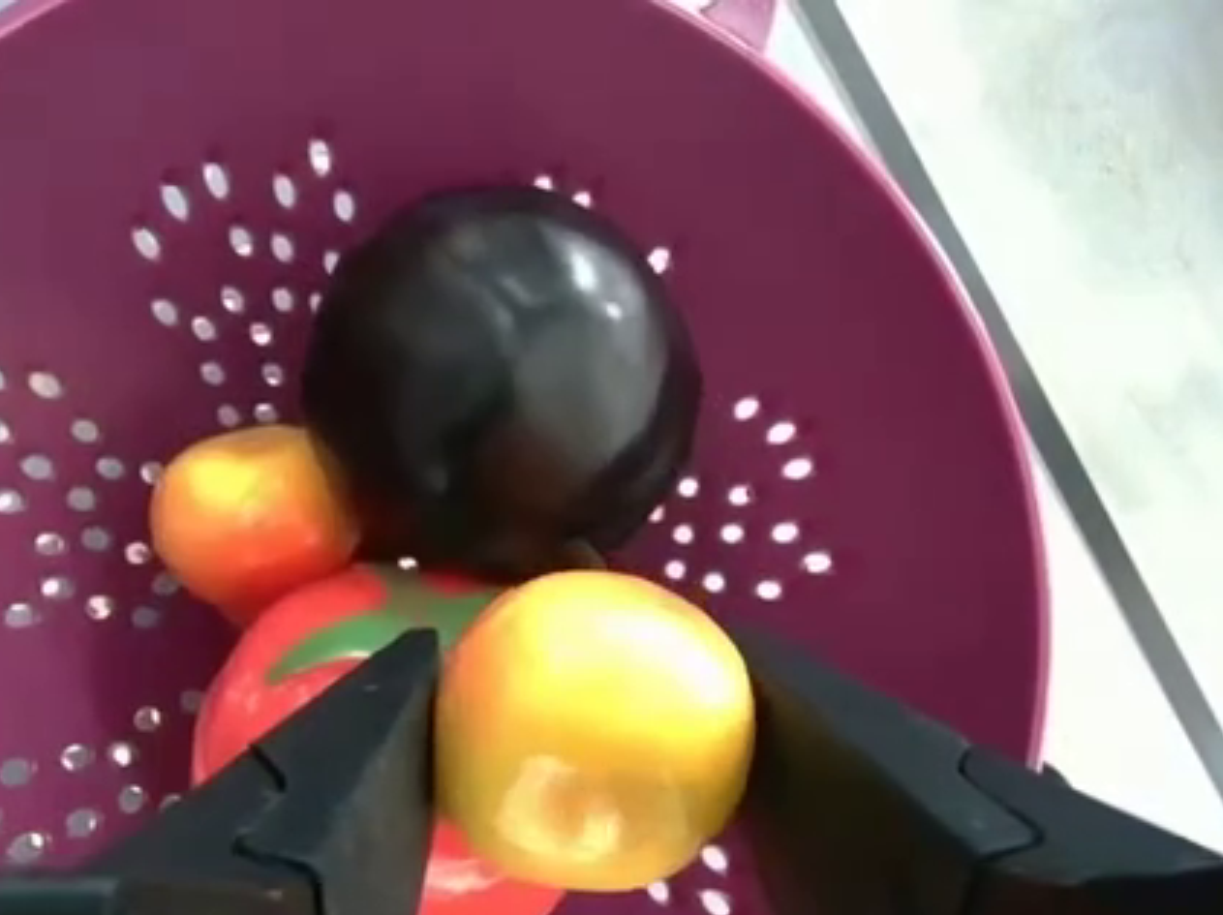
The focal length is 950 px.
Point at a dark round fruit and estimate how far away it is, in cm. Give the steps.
Location: (498, 376)
Edges: (412, 206), (582, 547)
Apparent span = sqrt((582 - 412)**2 + (547 - 206)**2) = 381 px
Actual span ~ 4.8 cm
Distance from the camera = focal length * actual span / apparent span = 950 * 4.8 / 381 = 12.0 cm
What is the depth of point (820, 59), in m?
1.50
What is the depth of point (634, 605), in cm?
9.1
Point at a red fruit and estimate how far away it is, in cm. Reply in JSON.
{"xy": [344, 614], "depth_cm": 12.6}
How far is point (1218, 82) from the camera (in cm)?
179.6
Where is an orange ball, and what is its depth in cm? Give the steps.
Location: (594, 692)
Edges: (595, 573), (595, 890)
Apparent span = 890 - 573 = 317 px
Actual span ~ 3.0 cm
Distance from the camera = focal length * actual span / apparent span = 950 * 3.0 / 317 = 9.0 cm
